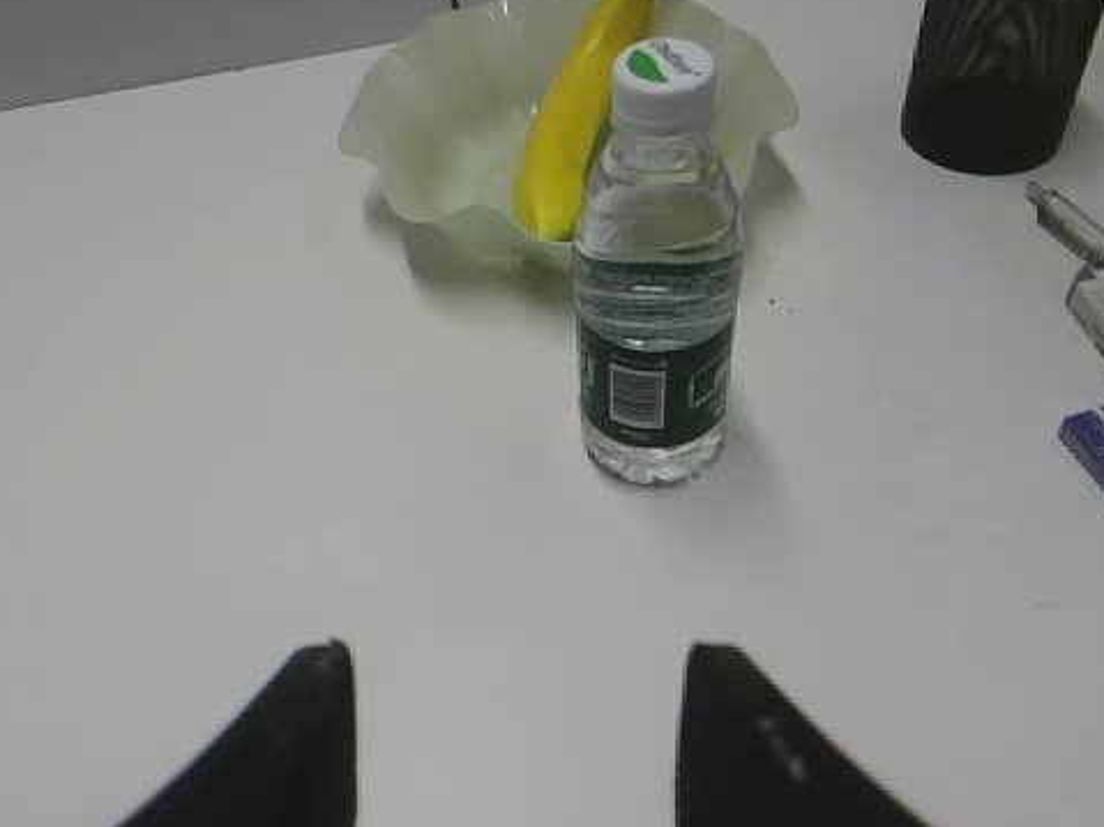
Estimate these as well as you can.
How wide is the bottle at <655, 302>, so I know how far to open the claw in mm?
56
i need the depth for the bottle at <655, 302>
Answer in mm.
380
